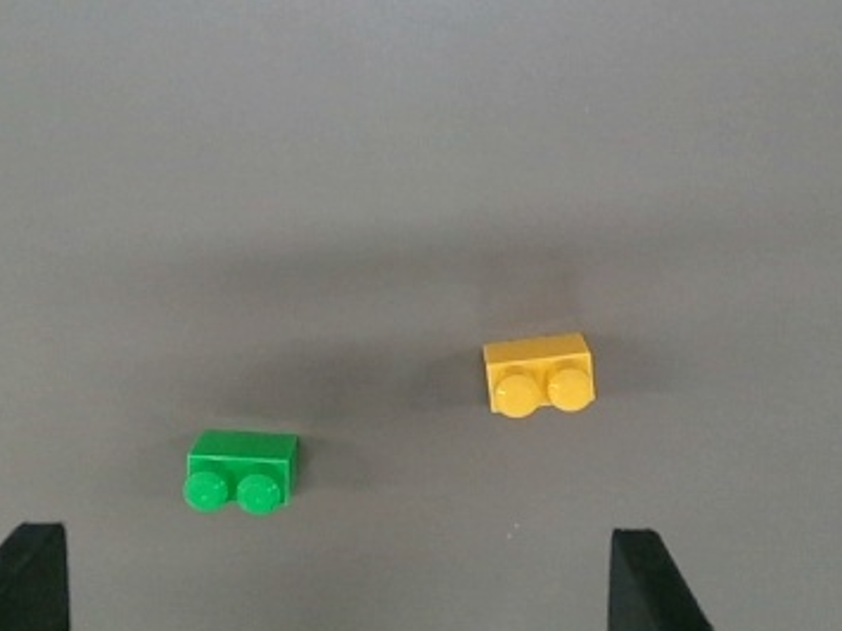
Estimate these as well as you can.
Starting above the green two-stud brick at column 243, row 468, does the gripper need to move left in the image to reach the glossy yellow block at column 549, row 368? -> No.
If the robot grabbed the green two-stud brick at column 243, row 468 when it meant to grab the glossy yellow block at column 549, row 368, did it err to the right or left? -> Left.
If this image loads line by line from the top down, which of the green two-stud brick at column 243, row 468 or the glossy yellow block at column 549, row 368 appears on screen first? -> The glossy yellow block.
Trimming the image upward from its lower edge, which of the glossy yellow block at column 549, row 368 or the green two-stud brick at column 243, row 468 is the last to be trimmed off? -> The glossy yellow block.
